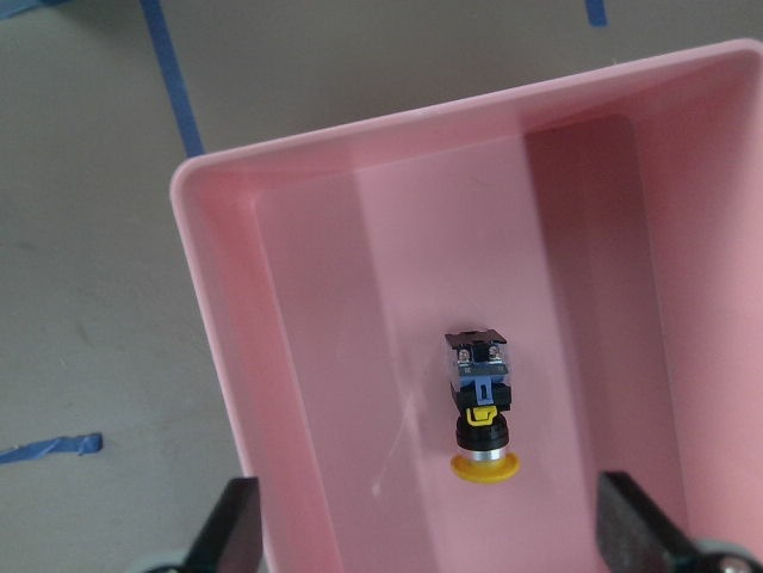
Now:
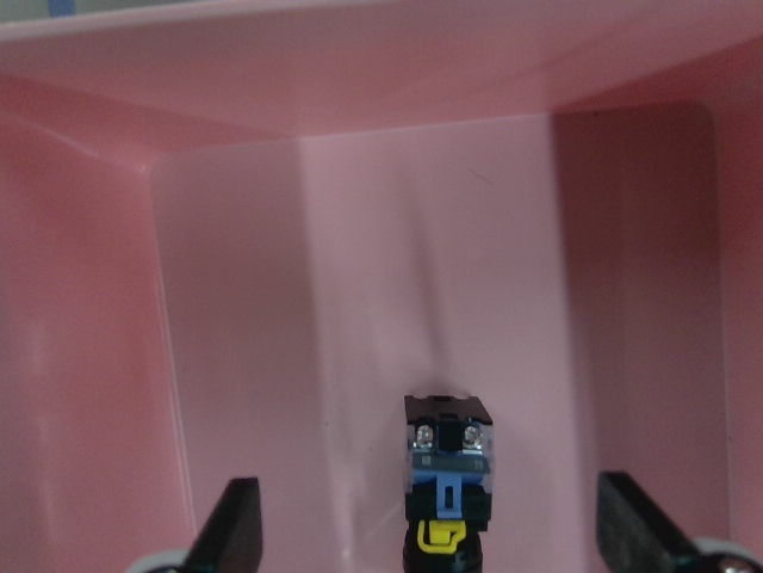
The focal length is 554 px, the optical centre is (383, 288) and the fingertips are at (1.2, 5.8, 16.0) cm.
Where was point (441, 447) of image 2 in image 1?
[476, 360]
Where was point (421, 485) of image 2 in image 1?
[465, 386]
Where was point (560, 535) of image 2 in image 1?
[557, 411]
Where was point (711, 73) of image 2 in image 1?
[630, 101]
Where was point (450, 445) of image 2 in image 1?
[481, 359]
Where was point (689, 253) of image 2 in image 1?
[625, 218]
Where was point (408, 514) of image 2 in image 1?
[459, 406]
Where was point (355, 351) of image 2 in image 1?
[408, 309]
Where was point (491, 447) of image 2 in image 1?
[507, 357]
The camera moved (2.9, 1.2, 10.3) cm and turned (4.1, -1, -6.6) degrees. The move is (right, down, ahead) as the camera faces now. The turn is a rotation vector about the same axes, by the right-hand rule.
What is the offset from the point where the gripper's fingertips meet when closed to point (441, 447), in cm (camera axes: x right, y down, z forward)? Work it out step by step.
Match in image 1: (476, 360)
Lens distortion: small
Corrected for the turn = (476, 360) rotated by (-4.1, 1, 6.6) degrees = (476, 412)
Disparity in x = 476 - 441 = 35 px
Pixels from centre = 476 - 383 = 93 px
Depth = (focal length · move right - pixels from centre · move ahead) / disparity = (554 · 2.9 - 93 · 10.3) / 35 = (1606.6 - 957.9) / 35 = 648.7 / 35 = 18.5 cm
Right of the camera = (x - centre x) · depth / focal length = (441 - 383) · 18.5 / 554 = 1.9 cm
Down from the camera = (y - centre y) · depth / focal length = (447 - 288) · 18.5 / 554 = 5.3 cm
Offset = (right, down, depth) - fingertips = (1.9, 5.3, 18.5) - (1.2, 5.8, 16.0) = (0.7, -0.5, 2.5) cm
Is that point where the fingertips would close? no
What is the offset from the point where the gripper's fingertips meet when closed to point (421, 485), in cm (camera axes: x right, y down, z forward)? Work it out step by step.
Match in image 1: (465, 386)
Lens distortion: small
Corrected for the turn = (465, 386) rotated by (-4.1, 1, 6.6) degrees = (462, 437)
Disparity in y = 437 - 485 = -48 px
Pixels from centre = 437 - 288 = 149 px
Depth = (focal length · move down - pixels from centre · move ahead) / disparity = (554 · 1.2 - 149 · 10.3) / (-48) = (664.8 - 1534.7) / (-48) = -869.9 / (-48) = 18.1 cm
Right of the camera = (x - centre x) · depth / focal length = (421 - 383) · 18.1 / 554 = 1.2 cm
Down from the camera = (y - centre y) · depth / focal length = (485 - 288) · 18.1 / 554 = 6.4 cm
Offset = (right, down, depth) - fingertips = (1.2, 6.4, 18.1) - (1.2, 5.8, 16.0) = (0.0, 0.6, 2.1) cm
Is that point where the fingertips would close? no
